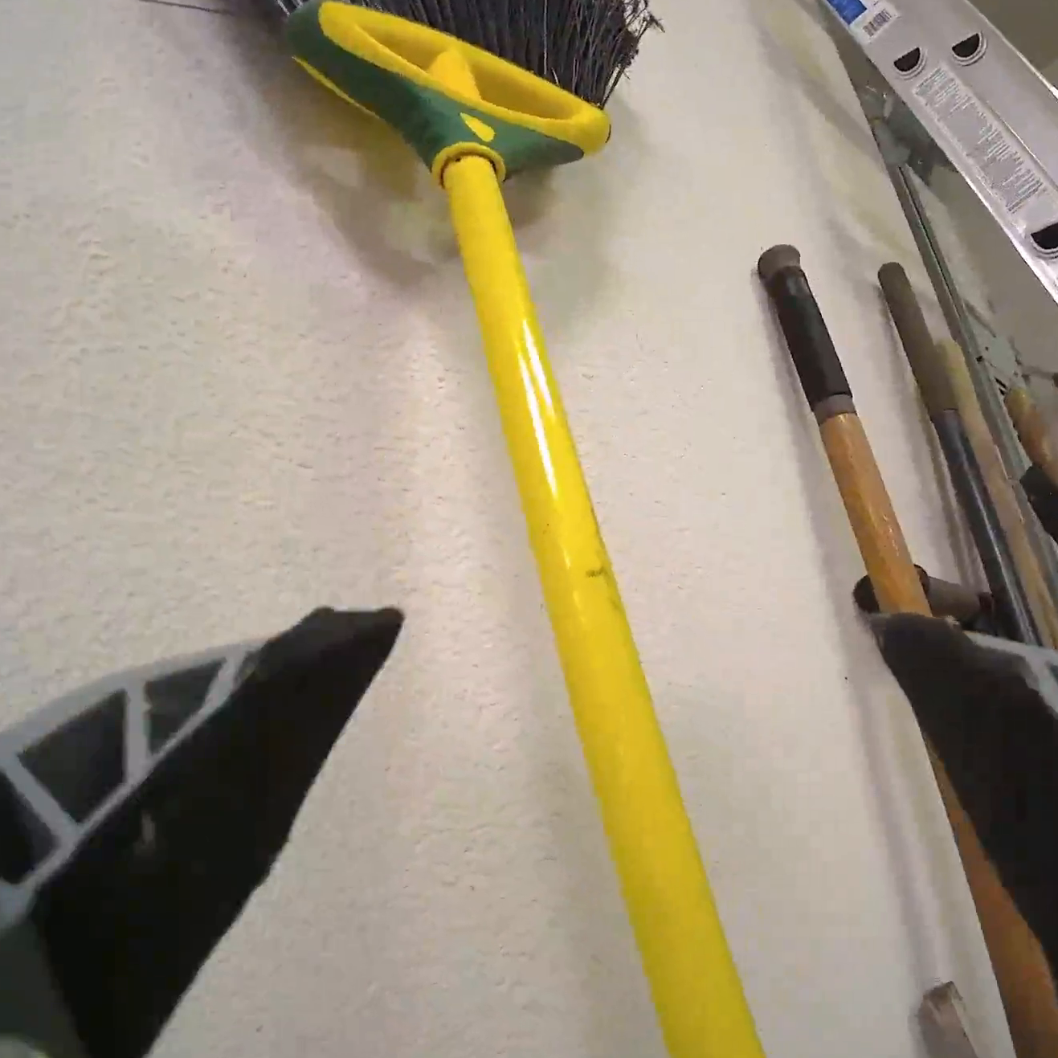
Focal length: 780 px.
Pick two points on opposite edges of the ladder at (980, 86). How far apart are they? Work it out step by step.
Physical span ≈ 13.8 cm
Opposite edges: (926, 133), (1019, 53)
Apparent span = √((1019 − 926)² + (133 − 53)²) = 123 px
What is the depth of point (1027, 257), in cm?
77.1
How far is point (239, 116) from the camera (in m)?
0.342
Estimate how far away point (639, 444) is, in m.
0.482
